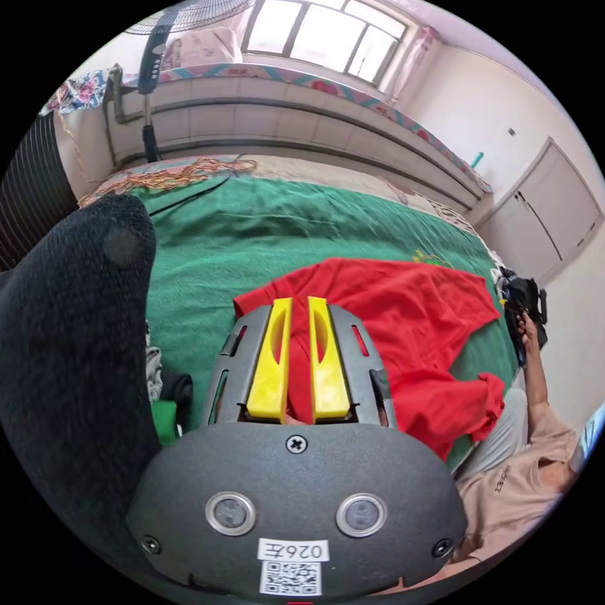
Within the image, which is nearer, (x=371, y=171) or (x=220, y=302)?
(x=220, y=302)

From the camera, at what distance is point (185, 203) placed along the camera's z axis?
15.44 inches

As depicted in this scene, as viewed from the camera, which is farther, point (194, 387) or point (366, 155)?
point (366, 155)

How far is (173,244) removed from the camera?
36.2cm

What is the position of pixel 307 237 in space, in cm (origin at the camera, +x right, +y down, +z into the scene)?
(1.4, -17.7, 48.0)

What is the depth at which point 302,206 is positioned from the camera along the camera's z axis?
0.488m

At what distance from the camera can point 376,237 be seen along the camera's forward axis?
553 millimetres

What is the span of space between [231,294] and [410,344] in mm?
388

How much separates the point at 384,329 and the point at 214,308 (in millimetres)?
338

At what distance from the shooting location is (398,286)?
0.417m

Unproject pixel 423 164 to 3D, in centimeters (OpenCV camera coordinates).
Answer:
(125.7, -143.6, 134.3)

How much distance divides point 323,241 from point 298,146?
1.168 m

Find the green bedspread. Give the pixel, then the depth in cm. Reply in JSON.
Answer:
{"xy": [261, 226], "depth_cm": 43.6}

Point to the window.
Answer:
(325, 30)

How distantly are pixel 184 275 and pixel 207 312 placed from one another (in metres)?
0.106

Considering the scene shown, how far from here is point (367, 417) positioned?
0.193 ft

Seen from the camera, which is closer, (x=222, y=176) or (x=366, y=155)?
(x=222, y=176)

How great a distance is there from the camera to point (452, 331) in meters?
0.418

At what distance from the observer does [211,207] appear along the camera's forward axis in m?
0.408
